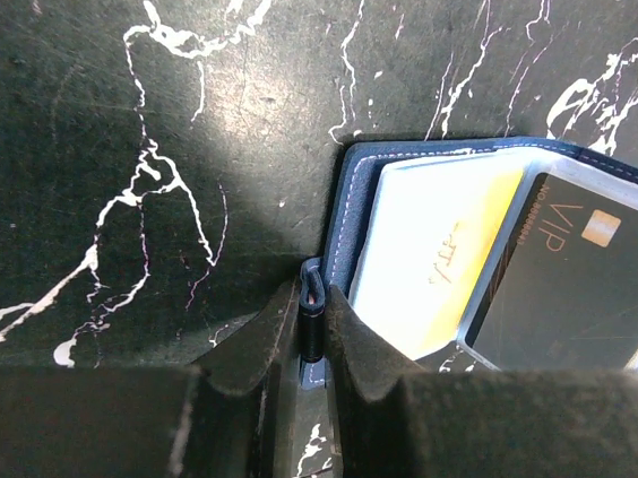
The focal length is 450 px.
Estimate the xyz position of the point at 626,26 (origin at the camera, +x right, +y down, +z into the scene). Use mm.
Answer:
(108, -75, 154)

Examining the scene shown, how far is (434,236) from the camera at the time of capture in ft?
0.51

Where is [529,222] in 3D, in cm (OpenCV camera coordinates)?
(7.8, -0.6, 16.3)

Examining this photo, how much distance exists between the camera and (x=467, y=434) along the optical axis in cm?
3.1

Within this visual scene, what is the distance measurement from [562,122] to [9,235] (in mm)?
182

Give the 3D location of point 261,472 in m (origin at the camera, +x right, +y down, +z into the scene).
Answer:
(-0.009, 0.035, 0.066)

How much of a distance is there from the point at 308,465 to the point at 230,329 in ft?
0.40

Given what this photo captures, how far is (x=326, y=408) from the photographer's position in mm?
205

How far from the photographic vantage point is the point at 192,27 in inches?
3.61

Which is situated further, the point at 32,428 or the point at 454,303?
the point at 454,303

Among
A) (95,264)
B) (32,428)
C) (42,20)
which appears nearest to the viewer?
(32,428)

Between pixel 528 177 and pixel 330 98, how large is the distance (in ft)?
0.28

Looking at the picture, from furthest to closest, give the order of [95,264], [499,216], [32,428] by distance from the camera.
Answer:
[499,216] > [95,264] > [32,428]

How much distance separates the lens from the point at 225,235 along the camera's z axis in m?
0.12

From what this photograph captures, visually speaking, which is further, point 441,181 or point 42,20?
point 441,181

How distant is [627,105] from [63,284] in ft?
0.70

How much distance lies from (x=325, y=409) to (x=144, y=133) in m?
0.15

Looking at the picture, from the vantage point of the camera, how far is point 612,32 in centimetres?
15.2

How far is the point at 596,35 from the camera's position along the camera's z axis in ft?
0.49

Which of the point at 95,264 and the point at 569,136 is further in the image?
the point at 569,136

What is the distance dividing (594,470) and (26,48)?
10.3 cm

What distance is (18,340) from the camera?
0.11 metres

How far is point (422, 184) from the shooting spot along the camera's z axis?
0.451 feet
